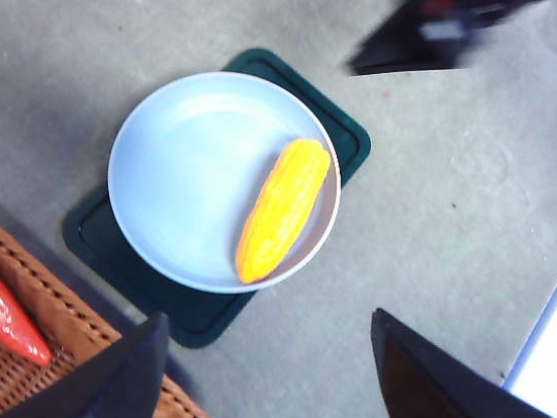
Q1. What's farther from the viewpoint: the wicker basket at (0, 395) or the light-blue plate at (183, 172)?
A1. The light-blue plate

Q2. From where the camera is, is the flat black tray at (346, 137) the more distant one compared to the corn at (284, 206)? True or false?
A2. True

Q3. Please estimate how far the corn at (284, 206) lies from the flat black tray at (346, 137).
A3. 0.12 m

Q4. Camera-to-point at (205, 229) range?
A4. 0.42 m

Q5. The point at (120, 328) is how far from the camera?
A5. 0.38 m

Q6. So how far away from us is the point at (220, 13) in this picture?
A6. 0.48 m

